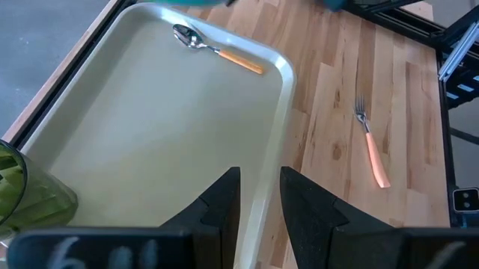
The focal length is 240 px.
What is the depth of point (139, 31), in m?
0.46
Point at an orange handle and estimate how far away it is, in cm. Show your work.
Pixel: (378, 168)
Edges: (366, 135), (385, 187)
Apparent size = sqrt((385 - 366)^2 + (187 - 135)^2) = 55 px
True size ≈ 10.9 cm
Distance = focal length * true size / apparent size = 240 * 10.9 / 55 = 47.6 cm
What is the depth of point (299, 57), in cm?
53.8
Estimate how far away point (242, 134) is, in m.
0.43
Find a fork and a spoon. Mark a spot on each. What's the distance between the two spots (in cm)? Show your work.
Fork: at (360, 112), depth ≈ 51.8 cm
Spoon: at (185, 33), depth ≈ 45.7 cm
Gap in the image plane ≈ 38.9 cm
Depth gap = 51.8 - 45.7 = 6.1 cm
Total distance = sqrt(gap in the image plane^2 + depth gap^2) = sqrt(38.9^2 + 6.1^2) = 39.4 cm
